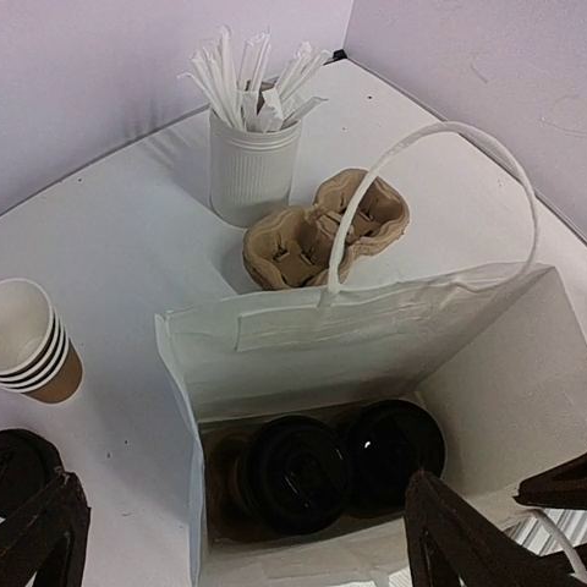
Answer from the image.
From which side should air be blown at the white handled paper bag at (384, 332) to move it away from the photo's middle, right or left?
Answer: Left
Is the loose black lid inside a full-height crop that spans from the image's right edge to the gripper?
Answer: No
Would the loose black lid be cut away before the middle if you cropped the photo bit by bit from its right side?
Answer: No
